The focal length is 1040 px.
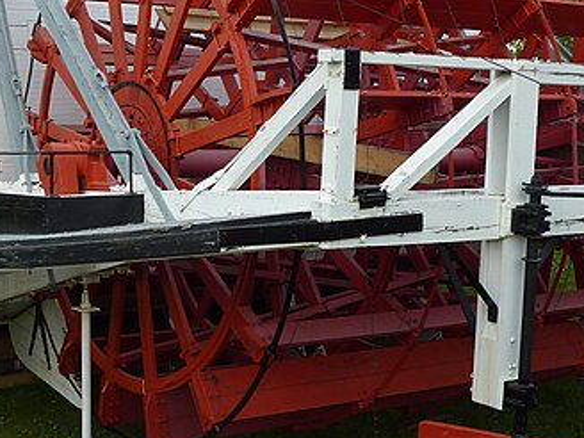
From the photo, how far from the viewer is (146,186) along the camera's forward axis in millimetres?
4567

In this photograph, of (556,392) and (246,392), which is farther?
(556,392)

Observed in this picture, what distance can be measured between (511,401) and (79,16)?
3894 millimetres

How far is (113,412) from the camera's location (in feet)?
22.0

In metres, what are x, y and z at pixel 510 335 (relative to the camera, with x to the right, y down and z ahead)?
(0.76, 0.41, 3.82)

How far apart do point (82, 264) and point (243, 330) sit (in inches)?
47.5

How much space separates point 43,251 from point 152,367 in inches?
64.6

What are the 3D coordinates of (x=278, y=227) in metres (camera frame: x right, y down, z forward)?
(-0.05, 0.03, 3.82)

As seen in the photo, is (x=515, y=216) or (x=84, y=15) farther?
(x=84, y=15)

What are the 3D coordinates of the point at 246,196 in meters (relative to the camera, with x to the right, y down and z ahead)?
(-0.19, -0.09, 4.22)

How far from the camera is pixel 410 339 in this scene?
18.7 feet

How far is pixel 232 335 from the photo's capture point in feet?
19.0

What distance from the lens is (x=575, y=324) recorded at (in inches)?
271

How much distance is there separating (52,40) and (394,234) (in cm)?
292

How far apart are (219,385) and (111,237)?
53.4 inches

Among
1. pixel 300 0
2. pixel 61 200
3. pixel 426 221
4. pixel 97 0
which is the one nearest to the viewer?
pixel 426 221

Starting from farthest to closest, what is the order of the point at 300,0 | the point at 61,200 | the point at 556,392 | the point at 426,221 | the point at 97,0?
the point at 556,392 → the point at 97,0 → the point at 300,0 → the point at 61,200 → the point at 426,221

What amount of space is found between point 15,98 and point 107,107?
125cm

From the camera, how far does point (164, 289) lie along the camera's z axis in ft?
19.5

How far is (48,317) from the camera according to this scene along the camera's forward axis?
6846 mm

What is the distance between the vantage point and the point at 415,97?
517 cm

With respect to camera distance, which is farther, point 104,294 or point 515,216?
point 104,294

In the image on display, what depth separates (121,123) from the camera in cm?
497
